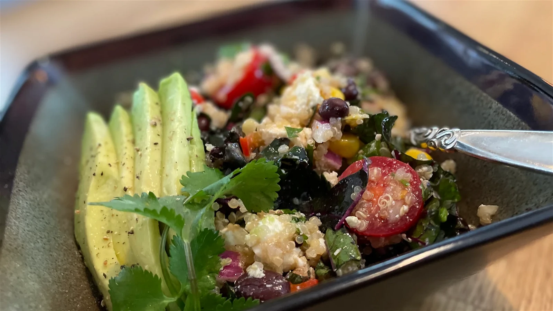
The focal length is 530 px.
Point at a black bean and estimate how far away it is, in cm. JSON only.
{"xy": [261, 286], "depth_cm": 14.0}
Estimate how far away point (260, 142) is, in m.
0.175
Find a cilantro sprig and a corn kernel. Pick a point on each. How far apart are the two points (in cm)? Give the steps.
Cilantro sprig: at (236, 185), depth ~ 14.9 cm
Corn kernel: at (345, 145), depth ~ 17.1 cm
Difference across the image ~ 3.6 cm
Depth difference = 17.1 - 14.9 = 2.2 cm
Distance = sqrt(difference across the image**2 + depth difference**2) = sqrt(3.6**2 + 2.2**2) = 4.2 cm
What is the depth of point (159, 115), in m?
0.182
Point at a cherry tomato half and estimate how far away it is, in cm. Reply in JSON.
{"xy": [387, 197], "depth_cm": 15.3}
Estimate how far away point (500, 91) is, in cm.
17.0
